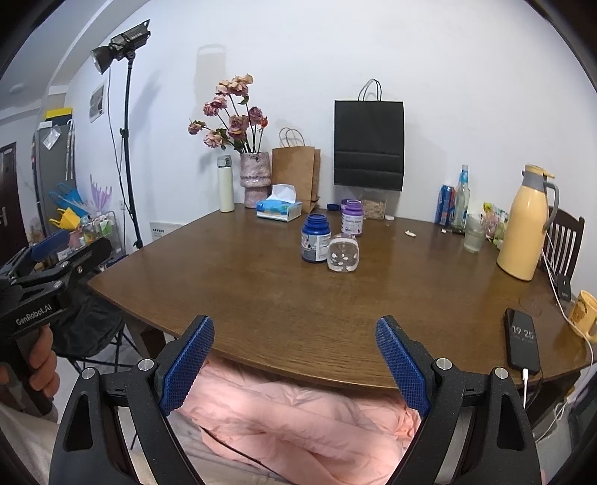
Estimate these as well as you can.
> To slide the purple jar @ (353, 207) horizontally in the image until it touches the vase, which way does the purple jar move, left or right?
left
> A pointer held at the vase should indicate the purple jar. Which way in the image does it aim horizontally, left or right?
right
